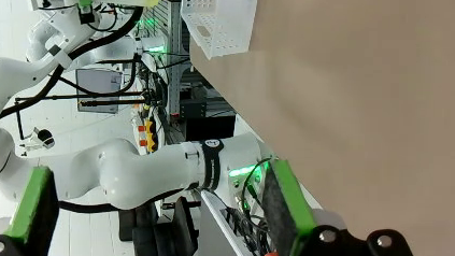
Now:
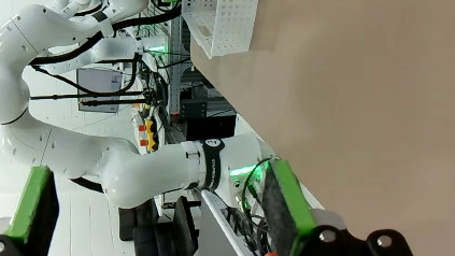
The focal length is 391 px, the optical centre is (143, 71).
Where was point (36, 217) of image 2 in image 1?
on the gripper
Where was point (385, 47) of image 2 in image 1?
[384, 47]
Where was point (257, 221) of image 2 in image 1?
[257, 221]
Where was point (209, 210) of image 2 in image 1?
[208, 210]
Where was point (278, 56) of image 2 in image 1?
[277, 56]
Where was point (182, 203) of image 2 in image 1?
[181, 204]
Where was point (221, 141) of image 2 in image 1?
[220, 141]
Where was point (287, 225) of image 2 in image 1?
on the gripper
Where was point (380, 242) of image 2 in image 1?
on the gripper
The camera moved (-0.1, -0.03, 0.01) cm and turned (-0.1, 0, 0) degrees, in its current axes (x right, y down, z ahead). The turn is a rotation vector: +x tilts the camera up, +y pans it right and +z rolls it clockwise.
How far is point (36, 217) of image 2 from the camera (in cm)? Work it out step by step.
Match in image 1: it moves with the camera, so can't triangulate
Depth by eye ~ 11.0 cm
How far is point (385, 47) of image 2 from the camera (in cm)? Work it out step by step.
Match in image 1: (384, 47)
Lens distortion: too large to triangulate
Depth by eye ~ 33.9 cm
